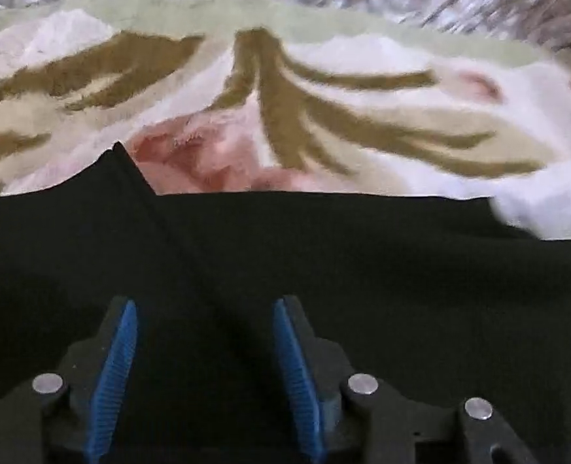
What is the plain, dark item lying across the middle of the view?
It is a piece of black fabric, possibly a garment.
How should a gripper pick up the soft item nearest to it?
Pinch a fold gently and lift slowly.
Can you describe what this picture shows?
Black cloth with a visible fold or seam lies on a patterned textile in white, pink and olive-brown. Dark gripper fingers with blue inner faces and round metal fasteners reach in from the bottom edge.
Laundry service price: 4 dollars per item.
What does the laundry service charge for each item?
The laundry service charges 4 dollars per item.
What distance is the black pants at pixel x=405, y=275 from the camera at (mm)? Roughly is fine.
164 mm
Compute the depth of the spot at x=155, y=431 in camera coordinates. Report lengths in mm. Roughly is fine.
112 mm
